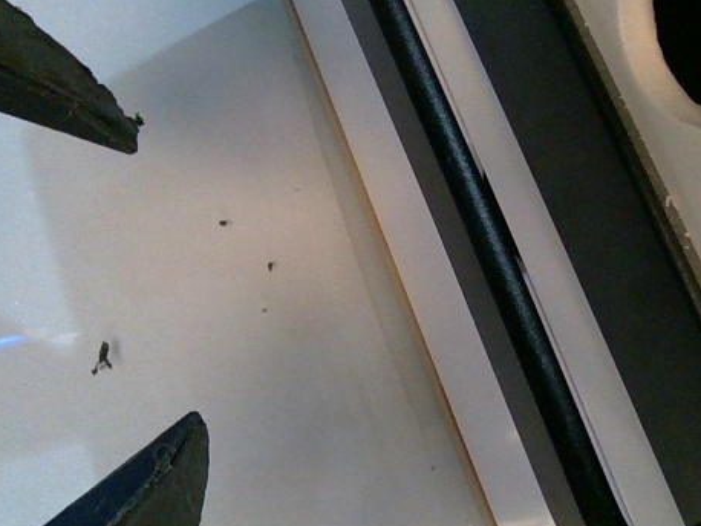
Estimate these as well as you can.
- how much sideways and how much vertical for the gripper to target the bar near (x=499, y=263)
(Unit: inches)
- right 0.3 in, up 0.9 in
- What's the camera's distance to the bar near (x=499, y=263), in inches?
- 4.1 in
